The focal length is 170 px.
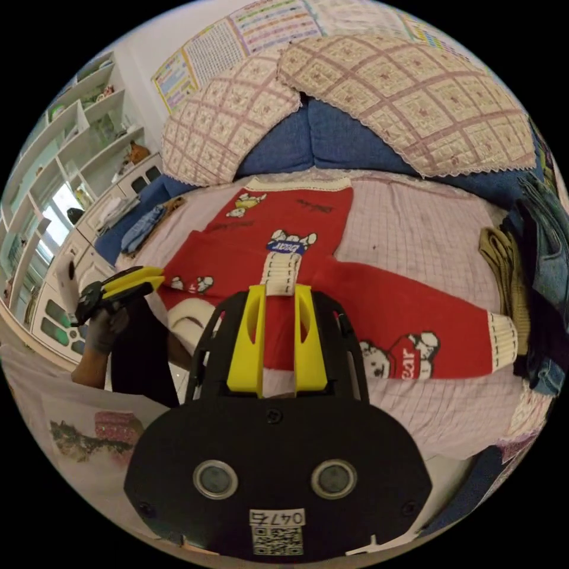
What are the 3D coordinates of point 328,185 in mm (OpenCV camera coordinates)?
(96, -237, 341)

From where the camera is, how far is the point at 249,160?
46.8 cm

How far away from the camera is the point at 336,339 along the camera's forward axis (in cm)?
7.8

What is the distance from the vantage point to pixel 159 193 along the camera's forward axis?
727 mm

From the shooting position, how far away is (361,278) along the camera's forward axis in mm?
192

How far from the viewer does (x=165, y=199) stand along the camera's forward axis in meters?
0.773

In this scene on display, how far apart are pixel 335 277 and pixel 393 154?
0.387 meters

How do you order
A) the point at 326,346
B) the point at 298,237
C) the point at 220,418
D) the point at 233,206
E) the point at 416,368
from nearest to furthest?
the point at 220,418 → the point at 326,346 → the point at 416,368 → the point at 298,237 → the point at 233,206

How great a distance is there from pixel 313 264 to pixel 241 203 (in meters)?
0.310

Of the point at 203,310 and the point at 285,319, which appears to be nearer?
the point at 285,319

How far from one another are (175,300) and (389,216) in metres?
0.430

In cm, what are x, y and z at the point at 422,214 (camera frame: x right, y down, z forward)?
(26.6, -14.1, 24.1)

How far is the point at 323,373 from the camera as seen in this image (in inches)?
2.50

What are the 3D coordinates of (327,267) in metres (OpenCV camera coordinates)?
(0.052, -0.026, 0.210)

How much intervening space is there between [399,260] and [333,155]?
37.8 centimetres

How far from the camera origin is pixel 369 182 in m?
0.326

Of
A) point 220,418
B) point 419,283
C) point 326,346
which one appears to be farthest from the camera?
point 419,283

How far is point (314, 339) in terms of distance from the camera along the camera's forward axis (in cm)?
7.8

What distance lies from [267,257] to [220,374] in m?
0.219

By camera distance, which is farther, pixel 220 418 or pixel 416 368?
pixel 416 368

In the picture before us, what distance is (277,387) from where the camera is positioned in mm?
168

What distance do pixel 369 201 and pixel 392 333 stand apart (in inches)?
10.63

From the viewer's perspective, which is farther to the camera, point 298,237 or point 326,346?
point 298,237
